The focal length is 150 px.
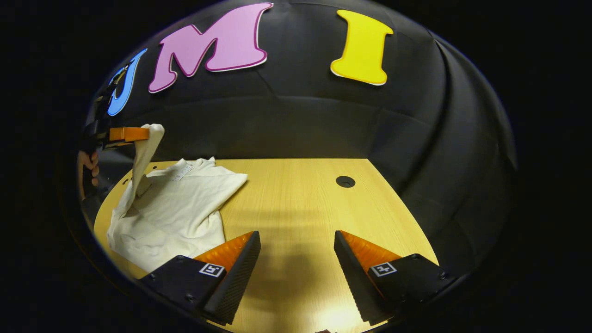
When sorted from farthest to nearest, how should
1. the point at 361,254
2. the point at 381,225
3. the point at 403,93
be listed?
1. the point at 403,93
2. the point at 381,225
3. the point at 361,254

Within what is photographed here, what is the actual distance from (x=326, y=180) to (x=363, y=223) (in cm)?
17.1

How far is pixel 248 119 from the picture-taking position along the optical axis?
36.3cm

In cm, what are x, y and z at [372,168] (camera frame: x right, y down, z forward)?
(25.6, -0.8, 45.7)

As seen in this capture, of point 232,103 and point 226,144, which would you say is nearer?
point 232,103

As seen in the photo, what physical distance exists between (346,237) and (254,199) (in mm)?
243

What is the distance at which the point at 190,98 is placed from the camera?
0.898 feet

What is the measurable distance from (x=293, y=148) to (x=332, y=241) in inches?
12.94

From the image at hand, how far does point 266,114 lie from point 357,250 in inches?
14.78

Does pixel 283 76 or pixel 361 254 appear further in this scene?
pixel 283 76

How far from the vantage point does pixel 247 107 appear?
33.2cm

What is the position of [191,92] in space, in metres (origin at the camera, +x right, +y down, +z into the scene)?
(-0.275, -0.232, 0.260)

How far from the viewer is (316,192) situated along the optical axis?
0.354 m

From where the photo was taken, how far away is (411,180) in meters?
0.450

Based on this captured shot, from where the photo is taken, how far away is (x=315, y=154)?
48.5cm

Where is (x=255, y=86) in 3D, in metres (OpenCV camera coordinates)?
(-0.098, -0.226, 0.288)

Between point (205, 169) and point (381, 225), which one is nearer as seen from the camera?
point (381, 225)

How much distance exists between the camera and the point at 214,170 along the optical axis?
0.410 meters

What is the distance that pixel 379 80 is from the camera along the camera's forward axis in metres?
0.280

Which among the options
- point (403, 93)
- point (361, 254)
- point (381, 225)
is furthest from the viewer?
point (403, 93)

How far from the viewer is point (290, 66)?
0.854ft

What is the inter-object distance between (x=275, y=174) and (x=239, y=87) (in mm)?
283

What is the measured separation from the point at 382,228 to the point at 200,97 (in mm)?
555
